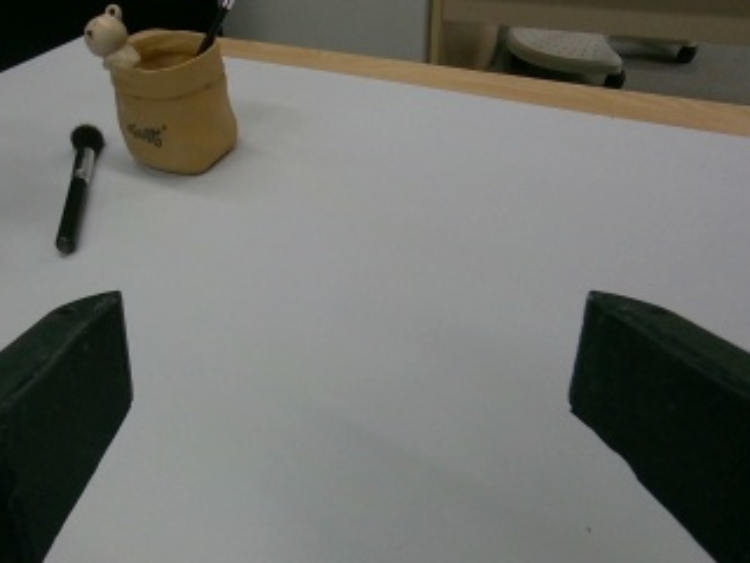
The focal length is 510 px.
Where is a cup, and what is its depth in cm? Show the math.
Pixel: (172, 106)
Opposite edges: (119, 114), (226, 90)
Size in pixels = √((226 − 119)² + (114 − 90)²) = 110 px
Real size ≈ 7.6 cm
Distance = focal length × real size / size in pixels = 510 × 7.6 / 110 = 35.2 cm
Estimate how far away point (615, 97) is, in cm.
42.6
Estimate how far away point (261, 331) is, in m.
0.251
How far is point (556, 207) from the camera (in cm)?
29.8
